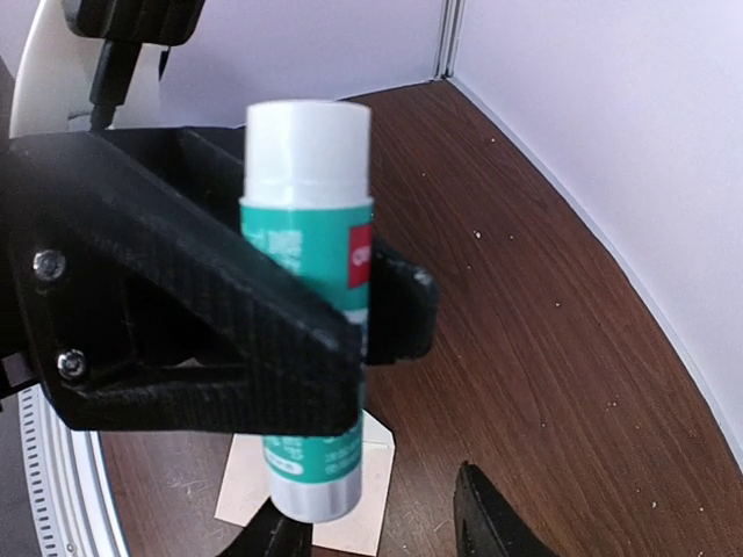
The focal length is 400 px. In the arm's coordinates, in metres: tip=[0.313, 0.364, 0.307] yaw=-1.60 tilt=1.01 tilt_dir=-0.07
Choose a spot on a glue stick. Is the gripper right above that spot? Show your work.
Glue stick: pixel (305, 203)
Spot straight below the gripper: (367, 503)
Error right in the image ≈ -0.014 m
Error up in the image ≈ 0.030 m
Image right, in the arm's axes = (cos(yaw), sin(yaw)) = (cos(-1.60), sin(-1.60)) = (-0.029, -1.000)
Image up, in the arm's axes = (-sin(yaw), cos(yaw)) = (1.000, -0.029)
Move = error right × image right + error up × image up = -0.014 × (-0.029, -1.000) + 0.030 × (1.000, -0.029) = (0.030, 0.013) m
Goal = tip + move = (0.313, 0.364) + (0.030, 0.013) = (0.343, 0.377) m
Distance to move = √(0.030² + 0.013²) = 0.033 m
Lined up (within 0.02 m)? 0.033 ≥ 0.02, so no
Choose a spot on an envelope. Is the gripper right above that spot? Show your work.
Envelope: pixel (354, 533)
Spot straight below the gripper: (367, 503)
Error right in the image ≈ -0.013 m
Error up in the image ≈ -0.029 m
Image right, in the arm's axes = (cos(yaw), sin(yaw)) = (cos(-1.60), sin(-1.60)) = (-0.029, -1.000)
Image up, in the arm's axes = (-sin(yaw), cos(yaw)) = (1.000, -0.029)
Move = error right × image right + error up × image up = -0.013 × (-0.029, -1.000) + (-0.029) × (1.000, -0.029) = (-0.029, 0.014) m
Goal = tip + move = (0.313, 0.364) + (-0.029, 0.014) = (0.284, 0.378) m
Distance to move = √((-0.029)² + 0.014²) = 0.032 m
Lined up (within 0.02 m)? 0.032 ≥ 0.02, so no
